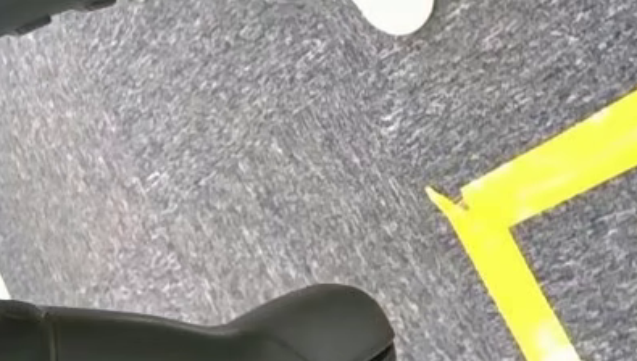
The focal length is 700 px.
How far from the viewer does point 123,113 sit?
1.06 m

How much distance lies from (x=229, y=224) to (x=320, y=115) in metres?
0.23

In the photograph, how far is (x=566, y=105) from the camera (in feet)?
2.09

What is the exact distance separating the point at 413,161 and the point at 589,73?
220mm

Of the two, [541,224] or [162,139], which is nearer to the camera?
[541,224]

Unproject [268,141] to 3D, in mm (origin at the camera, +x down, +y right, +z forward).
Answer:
(-51, -61, 894)

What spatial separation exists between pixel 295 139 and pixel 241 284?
0.24m

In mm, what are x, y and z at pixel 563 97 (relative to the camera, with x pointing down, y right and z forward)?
(-79, 233, 638)

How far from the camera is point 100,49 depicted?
3.470 ft

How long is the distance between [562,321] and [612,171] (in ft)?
0.56

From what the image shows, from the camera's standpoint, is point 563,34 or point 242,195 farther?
point 242,195

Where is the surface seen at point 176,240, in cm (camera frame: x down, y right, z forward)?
(8.6, -20.4, 105.4)

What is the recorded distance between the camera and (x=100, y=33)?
104.8 cm

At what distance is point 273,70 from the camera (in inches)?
33.85

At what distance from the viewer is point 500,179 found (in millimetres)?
701

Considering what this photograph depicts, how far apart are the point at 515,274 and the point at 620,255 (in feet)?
0.37

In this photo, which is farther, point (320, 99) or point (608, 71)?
point (320, 99)

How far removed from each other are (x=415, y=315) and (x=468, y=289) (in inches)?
3.29

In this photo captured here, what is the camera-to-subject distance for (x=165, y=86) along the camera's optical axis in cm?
98.8

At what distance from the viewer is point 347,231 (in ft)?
2.78

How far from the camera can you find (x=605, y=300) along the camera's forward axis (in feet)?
2.18
